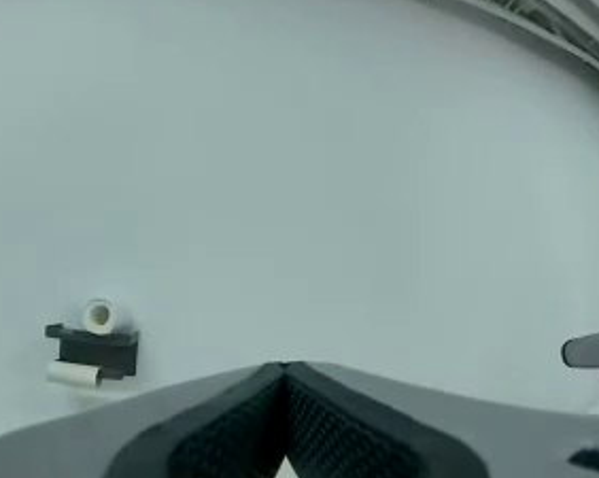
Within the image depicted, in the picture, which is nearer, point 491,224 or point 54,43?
point 54,43

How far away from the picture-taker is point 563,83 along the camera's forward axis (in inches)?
60.39

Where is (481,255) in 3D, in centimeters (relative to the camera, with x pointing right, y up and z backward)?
(59.0, -6.3, -98.0)

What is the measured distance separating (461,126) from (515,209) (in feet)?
1.21

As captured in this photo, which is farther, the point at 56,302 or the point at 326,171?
the point at 326,171

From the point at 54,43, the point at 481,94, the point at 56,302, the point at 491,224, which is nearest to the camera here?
the point at 56,302

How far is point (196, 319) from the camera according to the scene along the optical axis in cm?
69.1

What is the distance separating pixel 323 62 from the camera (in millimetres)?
968

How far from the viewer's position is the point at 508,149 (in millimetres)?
1159

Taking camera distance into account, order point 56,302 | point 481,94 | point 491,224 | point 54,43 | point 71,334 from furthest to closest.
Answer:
point 481,94 > point 491,224 > point 54,43 > point 56,302 > point 71,334

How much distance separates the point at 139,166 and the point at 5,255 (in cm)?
39.0

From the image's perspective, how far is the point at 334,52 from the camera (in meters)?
1.00

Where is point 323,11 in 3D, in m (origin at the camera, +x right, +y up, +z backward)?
(0.103, 0.853, -1.035)

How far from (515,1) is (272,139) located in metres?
1.73

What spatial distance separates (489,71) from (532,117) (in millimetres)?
303

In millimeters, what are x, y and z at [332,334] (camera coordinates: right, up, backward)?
(81, -235, -778)

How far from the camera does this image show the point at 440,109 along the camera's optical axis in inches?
42.68

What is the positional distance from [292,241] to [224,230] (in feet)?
0.56

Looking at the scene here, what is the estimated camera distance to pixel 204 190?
75.9 centimetres

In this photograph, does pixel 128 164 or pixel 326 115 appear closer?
pixel 128 164

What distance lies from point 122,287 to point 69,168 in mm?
327

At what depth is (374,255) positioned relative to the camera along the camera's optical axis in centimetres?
86.1

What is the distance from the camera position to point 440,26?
4.079 feet
